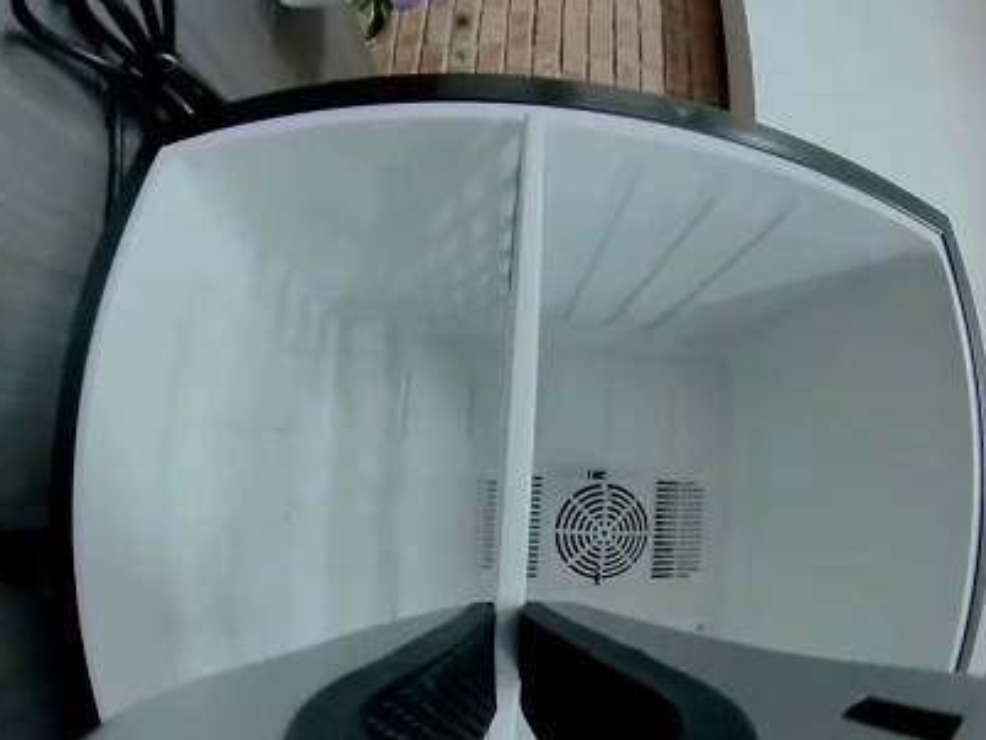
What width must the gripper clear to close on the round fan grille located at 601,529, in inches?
3.2
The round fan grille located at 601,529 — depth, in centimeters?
30.0
